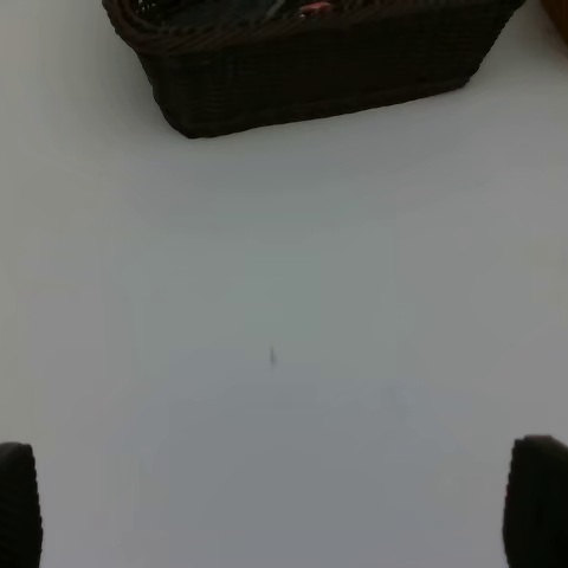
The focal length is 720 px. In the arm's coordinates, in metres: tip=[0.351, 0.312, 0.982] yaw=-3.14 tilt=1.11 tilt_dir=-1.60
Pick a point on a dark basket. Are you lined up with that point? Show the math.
Dark basket: pixel (316, 59)
Where the gripper would land, going straight down: below the picture
Error right in the picture ≈ 0.051 m
Error up in the picture ≈ 0.360 m
Picture right, in the arm's axes = (cos(yaw), sin(yaw)) = (cos(-3.14), sin(-3.14)) = (-1.000, -0.002)
Picture up, in the arm's axes = (-sin(yaw), cos(yaw)) = (0.002, -1.000)
Move = error right × picture right + error up × picture up = 0.051 × (-1.000, -0.002) + 0.360 × (0.002, -1.000) = (-0.050, -0.360) m
Goal = tip + move = (0.351, 0.312) + (-0.050, -0.360) = (0.301, -0.048) m
Length of the move = √((-0.050)² + (-0.360)²) = 0.363 m
Lined up (within 0.02 m)? 0.363 ≥ 0.02, so no
